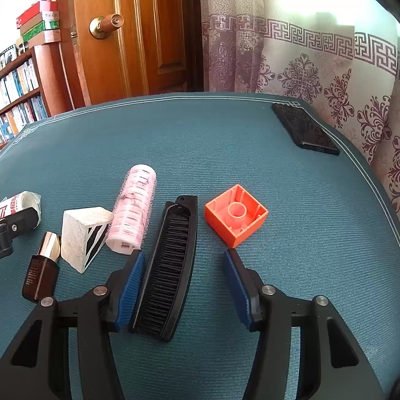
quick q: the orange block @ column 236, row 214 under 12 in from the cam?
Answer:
yes
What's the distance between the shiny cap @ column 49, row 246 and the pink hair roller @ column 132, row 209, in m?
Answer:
0.077
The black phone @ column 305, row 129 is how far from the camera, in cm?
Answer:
24.9
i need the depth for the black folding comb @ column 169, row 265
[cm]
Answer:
10.7
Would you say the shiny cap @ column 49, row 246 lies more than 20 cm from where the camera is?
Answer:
no
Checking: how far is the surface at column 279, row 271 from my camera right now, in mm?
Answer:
117
